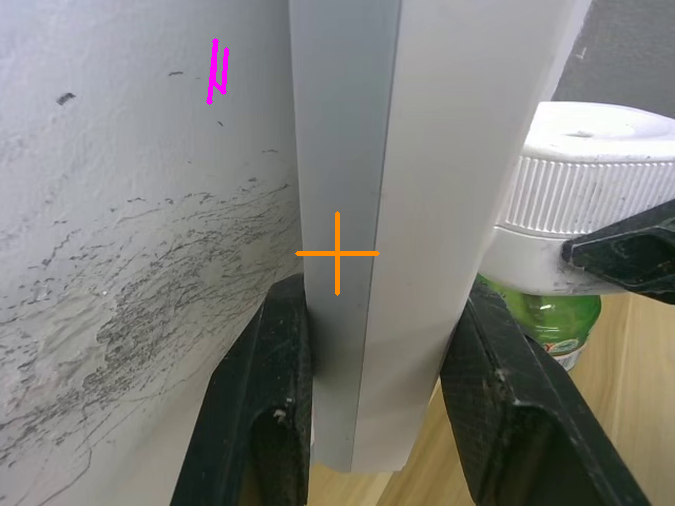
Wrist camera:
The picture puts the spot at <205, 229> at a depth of 10.6 cm.
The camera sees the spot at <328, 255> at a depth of 6.4 cm.
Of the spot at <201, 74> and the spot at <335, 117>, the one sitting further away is the spot at <201, 74>.
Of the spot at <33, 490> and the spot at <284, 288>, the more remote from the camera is the spot at <33, 490>.
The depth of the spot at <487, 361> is 6.1 cm.
